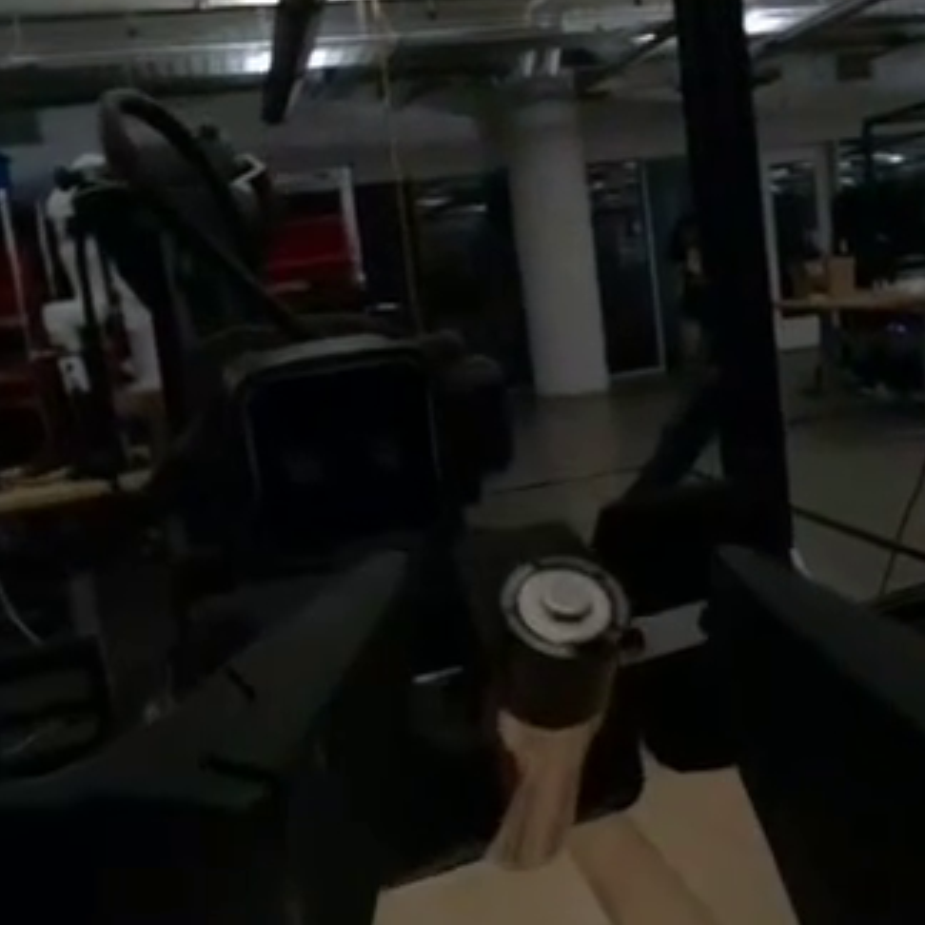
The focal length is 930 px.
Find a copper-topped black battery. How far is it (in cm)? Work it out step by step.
Position in the image: (566, 609)
Endpoints: (504, 640), (618, 646)
Span in the image = √((618 − 504)² + (646 − 640)²) = 114 px
Physical span ≈ 1.1 cm
Distance = focal length × physical span / span in the image = 930 × 1.1 / 114 = 9.0 cm
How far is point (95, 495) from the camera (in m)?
2.485
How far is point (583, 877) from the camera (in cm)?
48.4
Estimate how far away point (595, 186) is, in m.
5.109
